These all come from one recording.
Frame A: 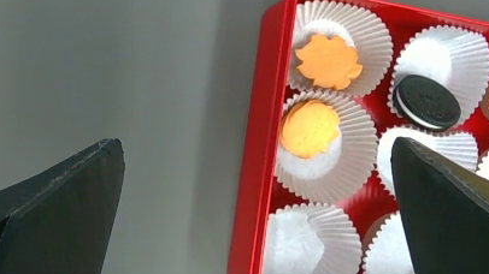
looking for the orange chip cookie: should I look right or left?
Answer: right
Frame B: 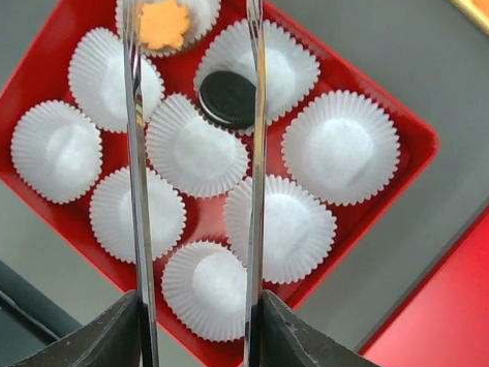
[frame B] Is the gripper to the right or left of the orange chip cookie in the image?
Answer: right
